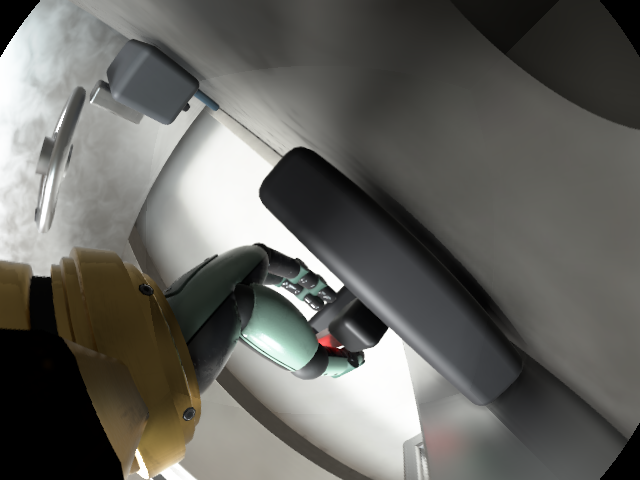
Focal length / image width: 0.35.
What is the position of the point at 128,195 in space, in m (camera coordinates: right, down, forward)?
(-0.602, -0.140, 0.505)

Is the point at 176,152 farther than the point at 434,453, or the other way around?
the point at 176,152

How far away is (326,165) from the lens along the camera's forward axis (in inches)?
3.00

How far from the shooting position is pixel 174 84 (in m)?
0.119

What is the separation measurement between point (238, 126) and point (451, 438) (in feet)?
2.430

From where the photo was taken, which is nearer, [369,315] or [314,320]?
[369,315]

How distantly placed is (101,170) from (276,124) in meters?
0.625

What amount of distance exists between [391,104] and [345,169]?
0.073 m

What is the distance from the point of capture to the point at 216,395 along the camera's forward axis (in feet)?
1.829

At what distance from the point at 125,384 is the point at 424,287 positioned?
7.6cm

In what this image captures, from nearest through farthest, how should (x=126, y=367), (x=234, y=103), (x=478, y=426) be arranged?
(x=126, y=367) → (x=478, y=426) → (x=234, y=103)

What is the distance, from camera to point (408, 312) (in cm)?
6.6

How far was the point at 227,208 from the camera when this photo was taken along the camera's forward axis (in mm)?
723

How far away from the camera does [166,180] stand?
0.821m

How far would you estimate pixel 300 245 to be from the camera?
65.4cm

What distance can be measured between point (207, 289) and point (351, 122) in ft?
0.205

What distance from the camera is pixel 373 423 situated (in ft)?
1.899

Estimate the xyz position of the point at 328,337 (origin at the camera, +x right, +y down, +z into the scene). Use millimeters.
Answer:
(5, 52, 111)

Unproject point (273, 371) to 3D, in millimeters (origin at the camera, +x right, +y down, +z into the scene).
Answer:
(-162, 459, 670)

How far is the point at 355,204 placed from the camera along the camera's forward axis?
71mm

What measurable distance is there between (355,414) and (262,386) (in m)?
0.352

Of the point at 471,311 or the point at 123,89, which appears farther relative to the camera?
the point at 123,89

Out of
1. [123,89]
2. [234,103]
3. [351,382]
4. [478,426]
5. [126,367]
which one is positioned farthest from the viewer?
[351,382]
